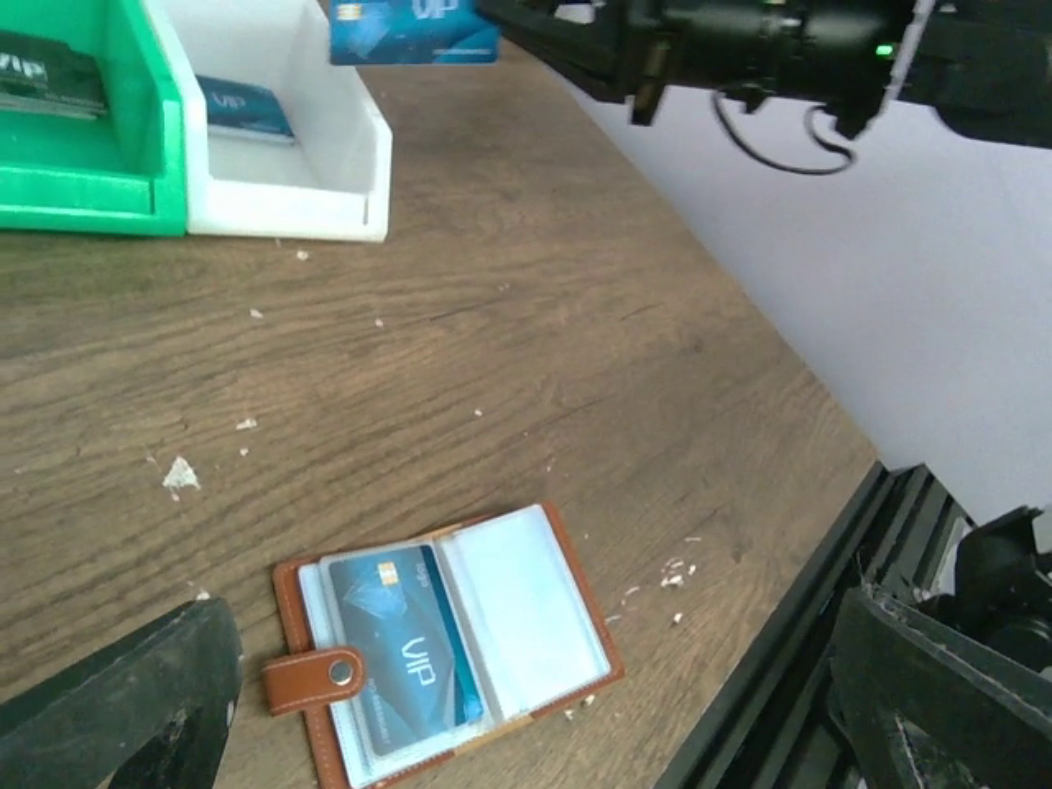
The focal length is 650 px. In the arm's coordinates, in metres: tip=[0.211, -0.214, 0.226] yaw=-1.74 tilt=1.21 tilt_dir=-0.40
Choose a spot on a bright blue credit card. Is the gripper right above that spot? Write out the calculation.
Bright blue credit card: at (421, 694)
Going straight down, the gripper lands: below the picture
Error right in the picture ~ 0.060 m
Error up in the picture ~ 0.052 m
Picture right, in the arm's axes = (cos(yaw), sin(yaw)) = (cos(-1.74), sin(-1.74)) = (-0.168, -0.986)
Picture up, in the arm's axes = (-sin(yaw), cos(yaw)) = (0.986, -0.168)
Move = error right * picture right + error up * picture up = 0.060 * (-0.168, -0.986) + 0.052 * (0.986, -0.168) = (0.041, -0.068) m
Target = tip + move = (0.211, -0.214) + (0.041, -0.068) = (0.252, -0.282) m
Length of the move = sqrt(0.041**2 + (-0.068)**2) = 0.079 m
Lined up (within 0.02 m)? 0.079 >= 0.02, so no
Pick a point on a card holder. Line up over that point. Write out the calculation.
Card holder: at (523, 615)
Going straight down, the gripper lands: below the picture
Error right in the picture ~ 0.107 m
Error up in the picture ~ 0.094 m
Picture right, in the arm's axes = (cos(yaw), sin(yaw)) = (cos(-1.74), sin(-1.74)) = (-0.168, -0.986)
Picture up, in the arm's axes = (-sin(yaw), cos(yaw)) = (0.986, -0.168)
Move = error right * picture right + error up * picture up = 0.107 * (-0.168, -0.986) + 0.094 * (0.986, -0.168) = (0.075, -0.121) m
Target = tip + move = (0.211, -0.214) + (0.075, -0.121) = (0.286, -0.335) m
Length of the move = sqrt(0.075**2 + (-0.121)**2) = 0.142 m
Lined up before moving (within 0.02 m)? 0.142 >= 0.02, so no
